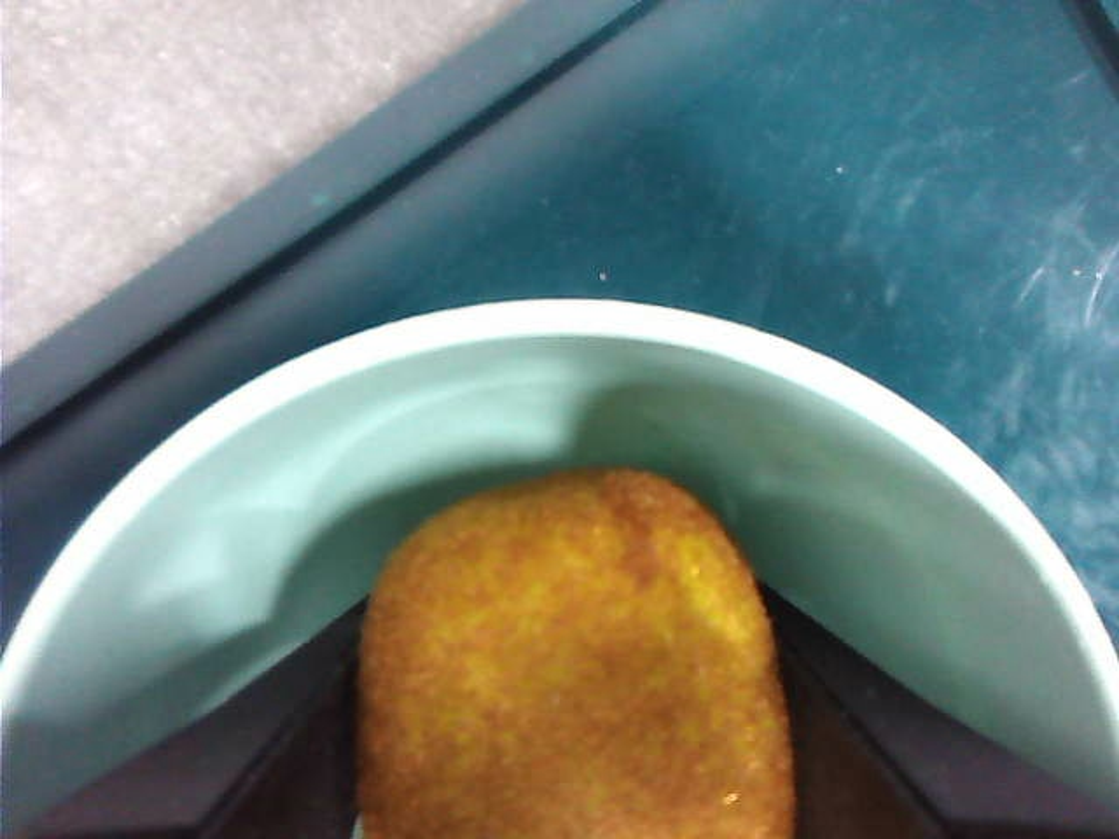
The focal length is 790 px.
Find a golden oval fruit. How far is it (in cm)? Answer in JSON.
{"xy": [576, 665], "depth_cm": 9.3}
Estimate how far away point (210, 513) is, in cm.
9.2
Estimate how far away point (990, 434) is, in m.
0.139
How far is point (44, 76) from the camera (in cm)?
13.7
